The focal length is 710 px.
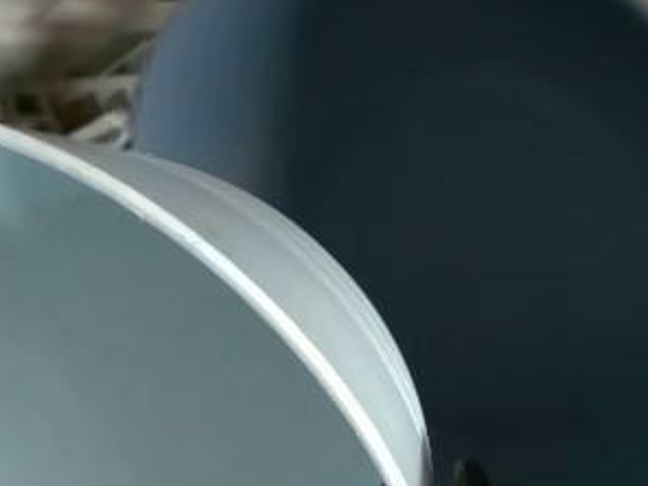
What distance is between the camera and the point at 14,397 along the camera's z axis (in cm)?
14.0

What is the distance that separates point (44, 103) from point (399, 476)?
0.263m

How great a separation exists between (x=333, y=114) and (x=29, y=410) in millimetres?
120

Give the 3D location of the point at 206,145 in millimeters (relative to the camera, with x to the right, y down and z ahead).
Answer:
(-35, -30, 225)

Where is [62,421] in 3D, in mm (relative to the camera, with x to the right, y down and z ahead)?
(-48, 34, 140)

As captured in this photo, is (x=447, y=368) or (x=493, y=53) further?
(x=447, y=368)

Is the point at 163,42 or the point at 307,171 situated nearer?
the point at 163,42

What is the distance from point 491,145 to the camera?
201 mm

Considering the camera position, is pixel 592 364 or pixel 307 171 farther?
pixel 307 171

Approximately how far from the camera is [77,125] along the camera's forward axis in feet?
1.026

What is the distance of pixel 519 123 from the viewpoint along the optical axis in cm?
19.3

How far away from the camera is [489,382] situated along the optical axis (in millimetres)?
229

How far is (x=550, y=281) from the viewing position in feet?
0.679

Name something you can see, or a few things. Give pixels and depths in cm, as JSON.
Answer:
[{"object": "dark-blue plate", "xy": [537, 270], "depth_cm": 20.9}, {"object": "small light-blue bowl", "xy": [12, 379], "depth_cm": 14.0}]

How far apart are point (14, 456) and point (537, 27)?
5.86 inches

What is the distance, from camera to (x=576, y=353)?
20.8 cm

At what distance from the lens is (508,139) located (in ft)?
0.649
